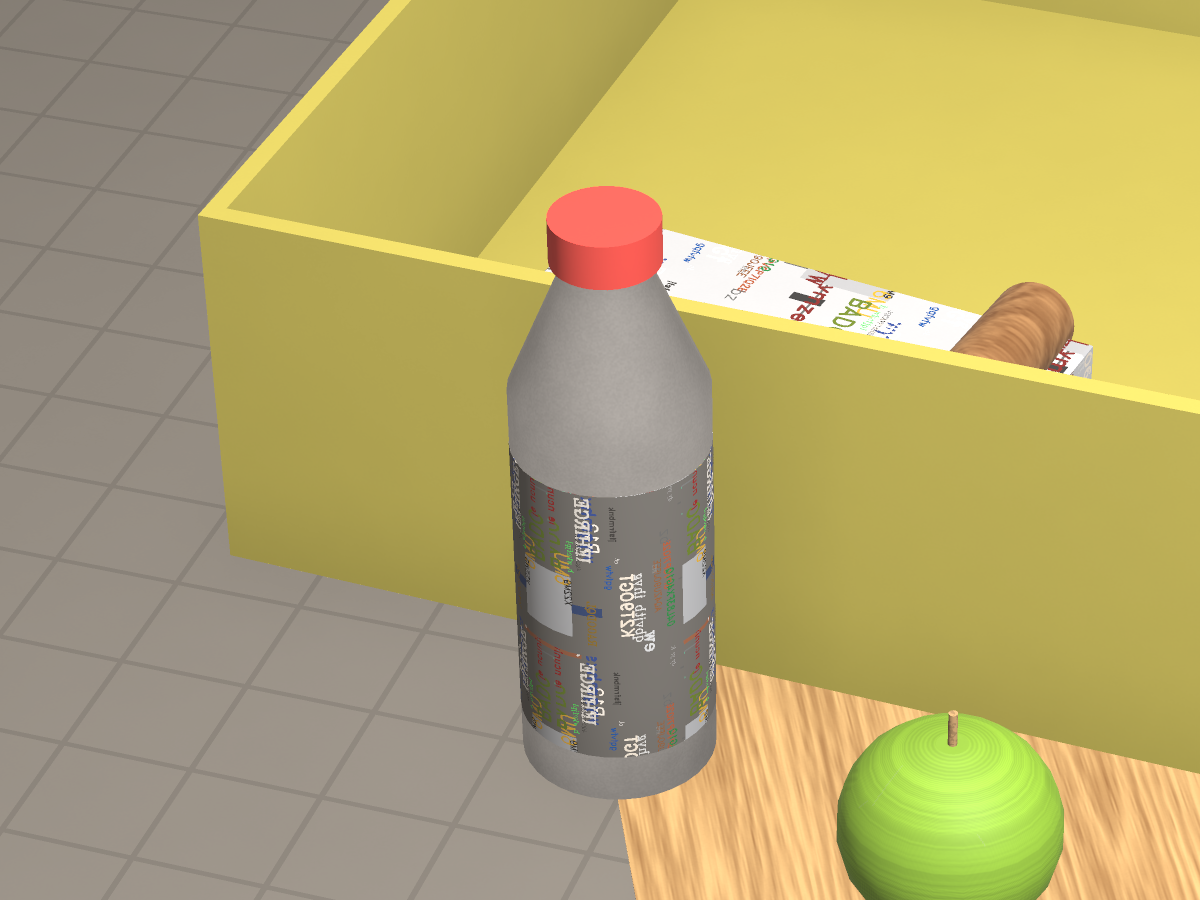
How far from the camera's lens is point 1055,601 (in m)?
1.143

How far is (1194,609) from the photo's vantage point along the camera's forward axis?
3.696 feet

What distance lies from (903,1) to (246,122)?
0.244m

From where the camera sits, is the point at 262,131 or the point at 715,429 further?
the point at 262,131

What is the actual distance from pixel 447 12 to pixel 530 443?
0.841ft

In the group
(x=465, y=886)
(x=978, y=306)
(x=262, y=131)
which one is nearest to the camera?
(x=465, y=886)

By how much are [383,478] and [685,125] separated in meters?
0.278

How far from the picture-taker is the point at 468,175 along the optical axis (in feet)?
4.454

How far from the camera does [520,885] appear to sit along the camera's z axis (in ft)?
3.698

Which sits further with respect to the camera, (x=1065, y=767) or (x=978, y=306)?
(x=978, y=306)

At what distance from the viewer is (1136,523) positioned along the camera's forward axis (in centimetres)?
111.8

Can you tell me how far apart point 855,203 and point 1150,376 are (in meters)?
0.138

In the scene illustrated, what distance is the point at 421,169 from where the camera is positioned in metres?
1.319

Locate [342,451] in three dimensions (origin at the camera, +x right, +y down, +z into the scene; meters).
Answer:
(-0.075, 0.000, 1.213)

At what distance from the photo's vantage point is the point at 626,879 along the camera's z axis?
3.701 ft

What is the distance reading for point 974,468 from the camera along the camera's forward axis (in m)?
1.129

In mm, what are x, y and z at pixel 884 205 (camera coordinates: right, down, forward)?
(95, -82, 1400)

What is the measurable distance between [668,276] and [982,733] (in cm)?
25.4

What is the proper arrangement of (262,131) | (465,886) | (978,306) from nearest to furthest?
1. (465,886)
2. (978,306)
3. (262,131)

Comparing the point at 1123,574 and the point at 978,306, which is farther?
the point at 978,306

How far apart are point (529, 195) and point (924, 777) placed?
1.281 ft

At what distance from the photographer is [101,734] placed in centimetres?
118.5

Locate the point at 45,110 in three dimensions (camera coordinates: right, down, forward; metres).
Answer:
(-0.195, -0.120, 1.472)
